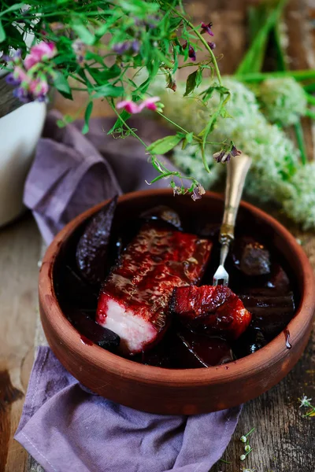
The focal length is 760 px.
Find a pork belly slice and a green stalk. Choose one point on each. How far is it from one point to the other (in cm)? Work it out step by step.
Pork belly slice: at (150, 283), depth ≈ 53.8 cm
Green stalk: at (253, 28), depth ≈ 95.7 cm
Gap across the image ≈ 32.1 cm
Depth gap = 95.7 - 53.8 = 41.9 cm
Total distance = √(gap across the image² + depth gap²) = √(32.1² + 41.9²) = 52.8 cm
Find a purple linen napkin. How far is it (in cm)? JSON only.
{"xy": [57, 392], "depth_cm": 54.8}
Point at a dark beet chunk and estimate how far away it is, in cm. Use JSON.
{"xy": [188, 351], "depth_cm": 51.5}
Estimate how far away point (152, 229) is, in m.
0.584
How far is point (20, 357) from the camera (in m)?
0.590
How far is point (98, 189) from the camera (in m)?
0.695
